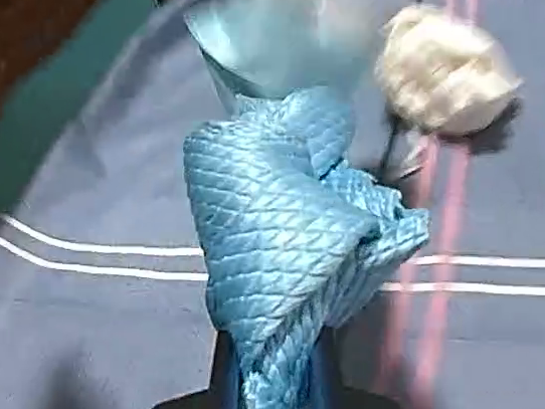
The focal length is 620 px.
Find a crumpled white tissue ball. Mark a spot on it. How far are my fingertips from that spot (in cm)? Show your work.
Where the fingertips would meet: at (284, 364), depth ≈ 12.9 cm
Crumpled white tissue ball: at (449, 84), depth ≈ 27.7 cm
Ahead = object depth − fingertip depth = 27.7 − 12.9 = 14.8 cm
Right of the fingertips ≈ 7.8 cm
Down from the fingertips ≈ -8.7 cm
Distance = √(ahead² + right² + down²) = √(14.8² + 7.8² + (-8.7)²) = 18.9 cm
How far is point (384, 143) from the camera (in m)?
0.298
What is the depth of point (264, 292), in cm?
12.1
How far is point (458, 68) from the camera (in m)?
0.274
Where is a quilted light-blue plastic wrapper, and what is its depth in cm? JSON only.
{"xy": [289, 205], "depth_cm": 13.3}
